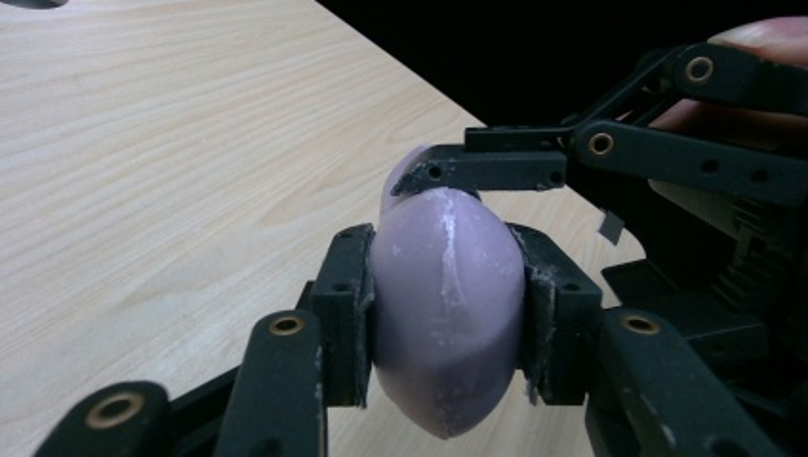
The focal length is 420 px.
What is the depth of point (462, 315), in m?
0.073
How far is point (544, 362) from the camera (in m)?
0.077
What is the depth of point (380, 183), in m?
0.324
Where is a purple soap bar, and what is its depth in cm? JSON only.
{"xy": [446, 265], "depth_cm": 7.4}
